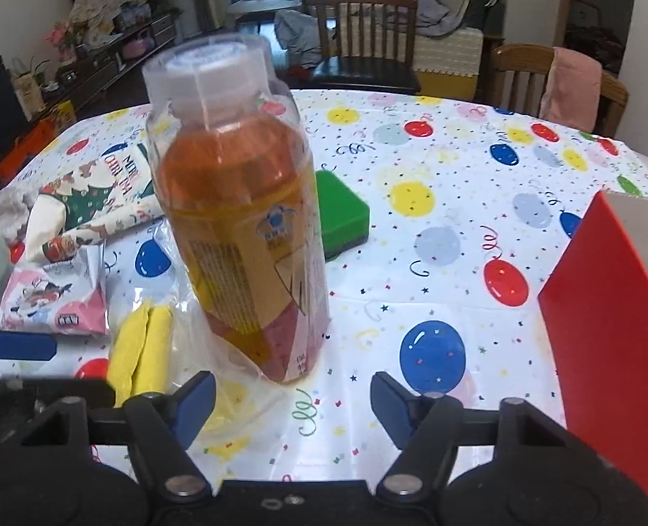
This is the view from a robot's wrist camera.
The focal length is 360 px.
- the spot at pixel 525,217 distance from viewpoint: 32 cm.
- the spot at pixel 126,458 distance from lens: 17 cm.
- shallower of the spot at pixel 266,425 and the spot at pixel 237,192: The spot at pixel 237,192.
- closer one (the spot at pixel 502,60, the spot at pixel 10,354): The spot at pixel 10,354.
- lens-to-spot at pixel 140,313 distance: 23 cm.
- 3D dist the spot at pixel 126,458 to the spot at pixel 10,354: 10 cm.
